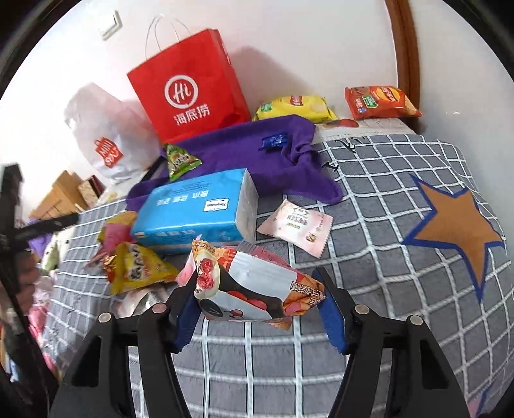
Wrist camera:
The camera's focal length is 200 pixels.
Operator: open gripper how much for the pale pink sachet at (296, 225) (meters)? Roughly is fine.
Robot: 0.04 meters.
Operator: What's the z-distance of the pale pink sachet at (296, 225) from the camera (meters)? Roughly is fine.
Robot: 0.21 meters.
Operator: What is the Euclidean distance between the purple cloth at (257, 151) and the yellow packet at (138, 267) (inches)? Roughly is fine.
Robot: 11 inches.
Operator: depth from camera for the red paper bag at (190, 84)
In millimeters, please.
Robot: 335 millimeters.
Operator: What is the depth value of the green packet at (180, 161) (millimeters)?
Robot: 369 millimeters.
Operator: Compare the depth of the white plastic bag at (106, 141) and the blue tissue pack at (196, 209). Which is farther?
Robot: The white plastic bag.
